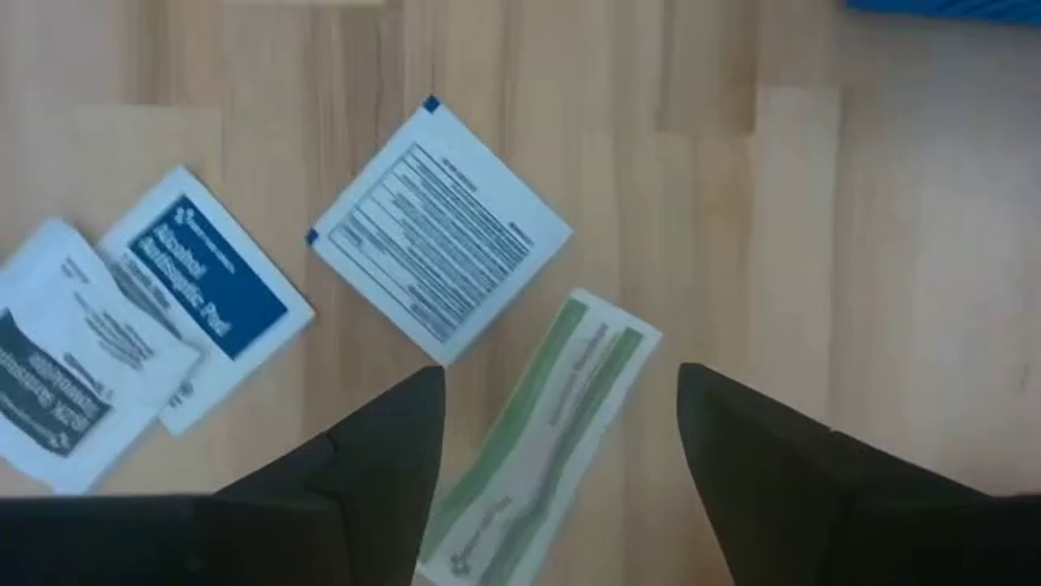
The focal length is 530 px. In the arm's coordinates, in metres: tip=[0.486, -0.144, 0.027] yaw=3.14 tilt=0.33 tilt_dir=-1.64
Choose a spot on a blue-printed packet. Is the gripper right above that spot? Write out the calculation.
Blue-printed packet: at (205, 279)
Where the gripper would land: (553, 362)
Offset right in the image ≈ -0.089 m
Offset up in the image ≈ 0.022 m
Image right, in the arm's axes = (cos(yaw), sin(yaw)) = (cos(3.14), sin(3.14)) = (-1.000, 0.002)
Image up, in the arm's axes = (-sin(yaw), cos(yaw)) = (-0.002, -1.000)
Move = offset right · image right + offset up · image up = -0.089 · (-1.000, 0.002) + 0.022 · (-0.002, -1.000) = (0.089, -0.022) m
Goal = tip + move = (0.486, -0.144) + (0.089, -0.022) = (0.575, -0.166) m
Distance to move = √(0.089² + (-0.022)²) = 0.092 m
Lined up (within 0.02 m)? 0.092 ≥ 0.02, so no
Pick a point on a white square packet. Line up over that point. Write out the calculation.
White square packet: at (439, 244)
Where the gripper would land: (553, 362)
Offset right in the image ≈ -0.029 m
Offset up in the image ≈ 0.031 m
Image right, in the arm's axes = (cos(yaw), sin(yaw)) = (cos(3.14), sin(3.14)) = (-1.000, 0.002)
Image up, in the arm's axes = (-sin(yaw), cos(yaw)) = (-0.002, -1.000)
Move = offset right · image right + offset up · image up = -0.029 · (-1.000, 0.002) + 0.031 · (-0.002, -1.000) = (0.029, -0.031) m
Goal = tip + move = (0.486, -0.144) + (0.029, -0.031) = (0.515, -0.175) m
Distance to move = √(0.029² + (-0.031)²) = 0.042 m
Lined up already (within 0.02 m)? 0.042 ≥ 0.02, so no
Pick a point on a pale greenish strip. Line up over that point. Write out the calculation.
Pale greenish strip: at (545, 438)
Where the gripper would land: (553, 362)
Offset right in the image ≈ -0.002 m
Offset up in the image ≈ -0.020 m
Image right, in the arm's axes = (cos(yaw), sin(yaw)) = (cos(3.14), sin(3.14)) = (-1.000, 0.002)
Image up, in the arm's axes = (-sin(yaw), cos(yaw)) = (-0.002, -1.000)
Move = offset right · image right + offset up · image up = -0.002 · (-1.000, 0.002) + (-0.020) · (-0.002, -1.000) = (0.002, 0.020) m
Goal = tip + move = (0.486, -0.144) + (0.002, 0.020) = (0.488, -0.124) m
Distance to move = √(0.002² + 0.020²) = 0.02010 m
Lined up already (within 0.02 m)? 0.02010 ≥ 0.02, so no
